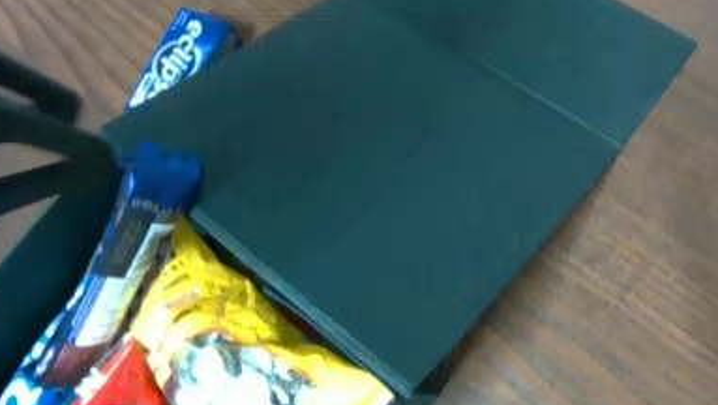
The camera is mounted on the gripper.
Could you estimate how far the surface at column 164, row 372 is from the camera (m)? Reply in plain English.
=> Measured from the camera, the surface at column 164, row 372 is 0.296 m away.
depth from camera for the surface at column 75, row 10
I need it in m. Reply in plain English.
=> From the viewpoint of this photo, the surface at column 75, row 10 is 0.460 m away.
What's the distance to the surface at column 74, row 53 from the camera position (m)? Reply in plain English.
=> The range from the camera to the surface at column 74, row 53 is 0.449 m.
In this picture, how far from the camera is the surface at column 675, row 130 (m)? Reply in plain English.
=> The surface at column 675, row 130 sits 0.316 m from the camera.
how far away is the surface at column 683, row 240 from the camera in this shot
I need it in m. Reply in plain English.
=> Measured from the camera, the surface at column 683, row 240 is 0.299 m away.
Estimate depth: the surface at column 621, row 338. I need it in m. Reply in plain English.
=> From the viewpoint of this photo, the surface at column 621, row 338 is 0.294 m away.
